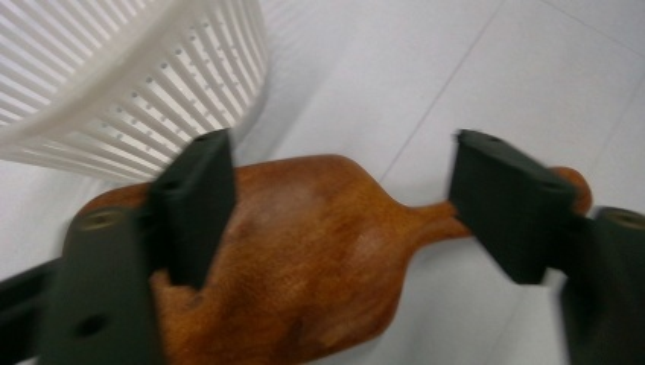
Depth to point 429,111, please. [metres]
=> 0.187
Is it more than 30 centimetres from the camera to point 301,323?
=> no
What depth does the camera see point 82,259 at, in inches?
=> 2.4
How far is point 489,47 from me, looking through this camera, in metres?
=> 0.195
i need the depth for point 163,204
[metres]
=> 0.070
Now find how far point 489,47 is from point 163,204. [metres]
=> 0.201
